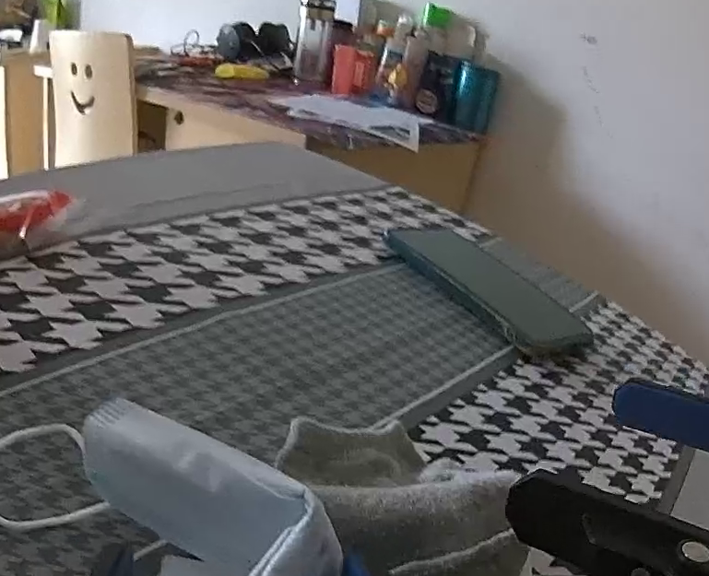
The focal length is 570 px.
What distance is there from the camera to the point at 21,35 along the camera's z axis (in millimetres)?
1515

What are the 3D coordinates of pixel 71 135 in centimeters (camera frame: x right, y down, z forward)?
(-61.0, -37.5, 114.4)

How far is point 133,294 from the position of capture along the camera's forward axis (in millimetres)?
297

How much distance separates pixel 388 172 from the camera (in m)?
0.904

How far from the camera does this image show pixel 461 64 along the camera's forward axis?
112.7 cm

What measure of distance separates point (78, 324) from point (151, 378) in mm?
58

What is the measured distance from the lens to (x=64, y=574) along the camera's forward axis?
0.467 feet

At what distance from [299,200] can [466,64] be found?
31.23 inches

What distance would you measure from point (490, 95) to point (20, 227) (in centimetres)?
103.7

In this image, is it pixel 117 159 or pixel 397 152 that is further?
pixel 397 152

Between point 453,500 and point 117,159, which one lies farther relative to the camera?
point 117,159

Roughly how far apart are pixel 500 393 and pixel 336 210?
0.247 metres

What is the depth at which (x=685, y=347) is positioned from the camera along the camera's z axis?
3.350 ft

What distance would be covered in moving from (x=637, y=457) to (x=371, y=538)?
0.669 feet

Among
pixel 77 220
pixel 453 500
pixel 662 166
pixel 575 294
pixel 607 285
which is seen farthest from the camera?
pixel 607 285

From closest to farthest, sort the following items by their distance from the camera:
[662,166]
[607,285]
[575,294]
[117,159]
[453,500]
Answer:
1. [453,500]
2. [575,294]
3. [117,159]
4. [662,166]
5. [607,285]

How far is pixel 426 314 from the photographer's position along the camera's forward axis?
1.161 feet

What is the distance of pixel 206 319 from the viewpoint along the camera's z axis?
290mm

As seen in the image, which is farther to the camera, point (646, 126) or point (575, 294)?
point (646, 126)

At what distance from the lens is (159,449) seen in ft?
0.466

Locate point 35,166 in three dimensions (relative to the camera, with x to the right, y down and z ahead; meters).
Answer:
(-0.992, -0.441, 1.608)

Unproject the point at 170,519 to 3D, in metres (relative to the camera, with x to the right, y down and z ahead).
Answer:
(-0.052, 0.066, 0.146)

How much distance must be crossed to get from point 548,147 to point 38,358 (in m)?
1.106
